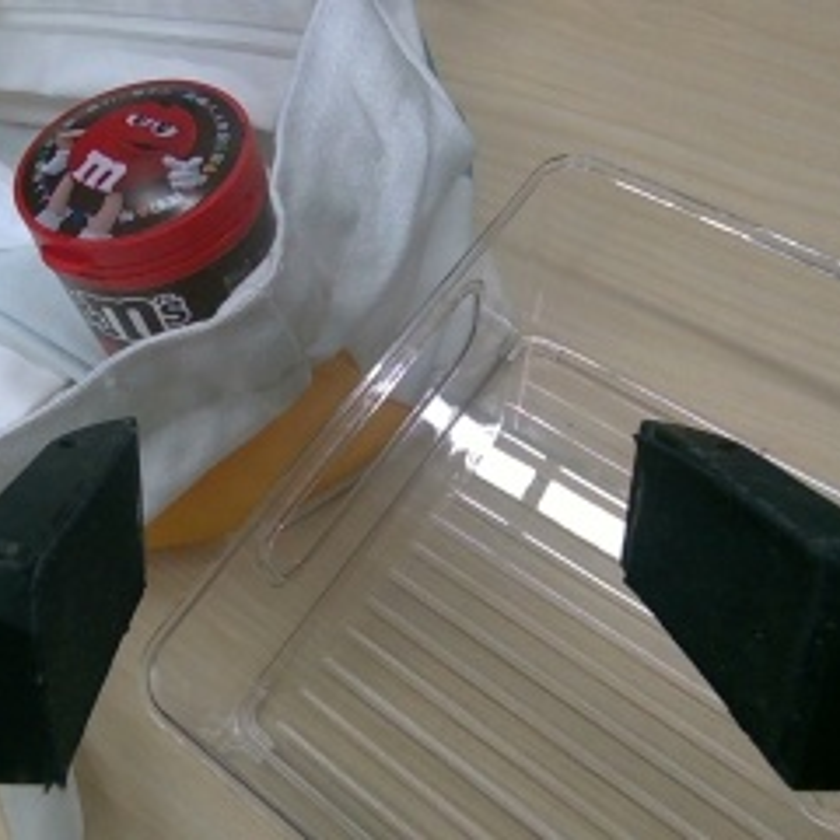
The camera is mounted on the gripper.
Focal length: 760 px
A gripper closing on the red lid needs an opening of about six centimetres.
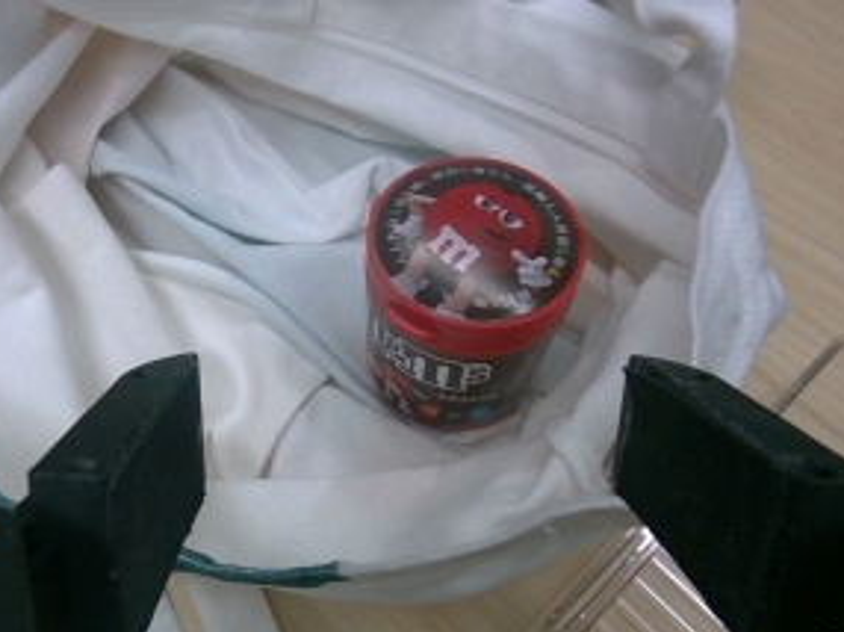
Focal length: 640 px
A gripper closing on the red candy tin needs an opening of about six centimetres.
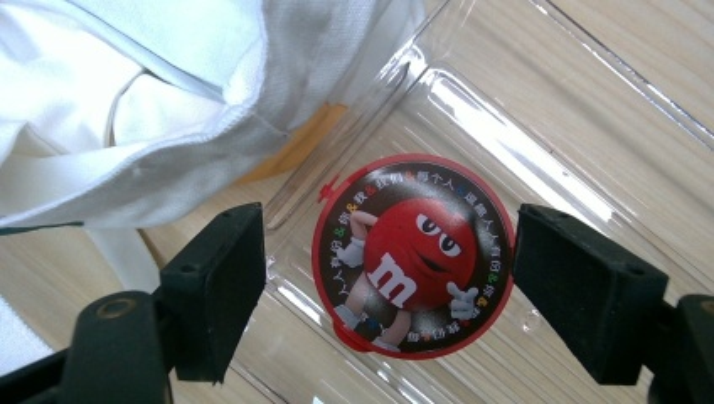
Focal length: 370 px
A gripper closing on the round red candy tin needs an opening of about six centimetres.
